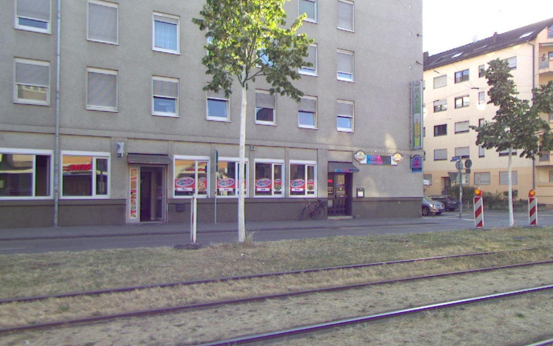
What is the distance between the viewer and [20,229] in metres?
16.5

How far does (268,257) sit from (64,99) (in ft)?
42.0

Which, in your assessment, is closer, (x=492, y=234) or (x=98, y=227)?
(x=492, y=234)

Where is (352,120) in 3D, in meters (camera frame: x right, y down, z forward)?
(4.27, -2.84, 25.53)

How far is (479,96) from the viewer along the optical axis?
4838 cm

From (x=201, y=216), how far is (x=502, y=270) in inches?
587

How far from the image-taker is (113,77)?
1928cm

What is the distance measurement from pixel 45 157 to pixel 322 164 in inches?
517

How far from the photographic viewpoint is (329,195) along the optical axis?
24860 mm

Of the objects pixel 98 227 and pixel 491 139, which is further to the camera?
pixel 98 227

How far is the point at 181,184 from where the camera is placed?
815 inches

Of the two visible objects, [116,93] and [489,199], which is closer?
[116,93]

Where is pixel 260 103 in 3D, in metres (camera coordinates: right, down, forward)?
(-0.81, -3.29, 22.72)

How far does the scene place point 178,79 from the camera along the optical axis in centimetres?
2059

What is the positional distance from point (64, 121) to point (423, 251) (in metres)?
14.6

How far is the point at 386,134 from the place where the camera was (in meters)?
26.8

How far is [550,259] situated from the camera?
9.48 m

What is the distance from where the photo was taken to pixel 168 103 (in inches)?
880

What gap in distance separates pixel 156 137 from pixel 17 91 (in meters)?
6.60

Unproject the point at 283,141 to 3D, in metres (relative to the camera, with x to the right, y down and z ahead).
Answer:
(0.38, -1.54, 23.20)

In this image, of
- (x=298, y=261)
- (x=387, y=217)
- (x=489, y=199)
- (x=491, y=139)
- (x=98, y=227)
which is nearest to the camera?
(x=298, y=261)

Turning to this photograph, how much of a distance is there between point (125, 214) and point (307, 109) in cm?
1050

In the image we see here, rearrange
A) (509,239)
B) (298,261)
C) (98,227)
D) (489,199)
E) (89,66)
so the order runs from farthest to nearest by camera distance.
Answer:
1. (489,199)
2. (89,66)
3. (98,227)
4. (509,239)
5. (298,261)
